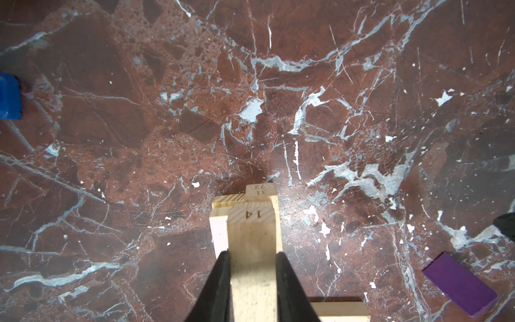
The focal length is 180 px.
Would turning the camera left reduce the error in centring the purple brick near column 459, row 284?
no
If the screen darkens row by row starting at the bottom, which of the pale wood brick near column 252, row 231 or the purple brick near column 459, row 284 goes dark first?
the purple brick
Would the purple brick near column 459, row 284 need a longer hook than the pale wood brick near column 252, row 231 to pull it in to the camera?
yes
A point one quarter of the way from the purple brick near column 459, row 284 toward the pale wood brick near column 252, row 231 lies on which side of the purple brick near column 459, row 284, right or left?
left
